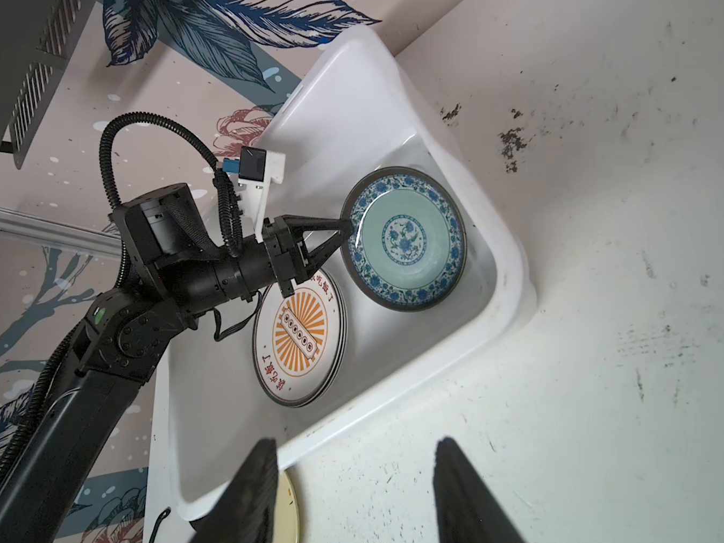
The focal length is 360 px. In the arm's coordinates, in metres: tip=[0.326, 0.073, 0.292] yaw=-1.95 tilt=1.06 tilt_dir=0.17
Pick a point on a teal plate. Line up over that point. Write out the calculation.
Teal plate: at (405, 245)
Going straight down, the gripper lands at: (587, 416)
Error right in the image ≈ -0.133 m
Error up in the image ≈ 0.159 m
Image right, in the arm's axes = (cos(yaw), sin(yaw)) = (cos(-1.95), sin(-1.95)) = (-0.370, -0.929)
Image up, in the arm's axes = (-sin(yaw), cos(yaw)) = (0.929, -0.370)
Move = error right · image right + error up · image up = -0.133 · (-0.370, -0.929) + 0.159 · (0.929, -0.370) = (0.197, 0.065) m
New position = tip + move = (0.326, 0.073) + (0.197, 0.065) = (0.523, 0.138) m
Distance to move = √(0.197² + 0.065²) = 0.207 m
Lined up already (within 0.02 m)? 0.207 ≥ 0.02, so no
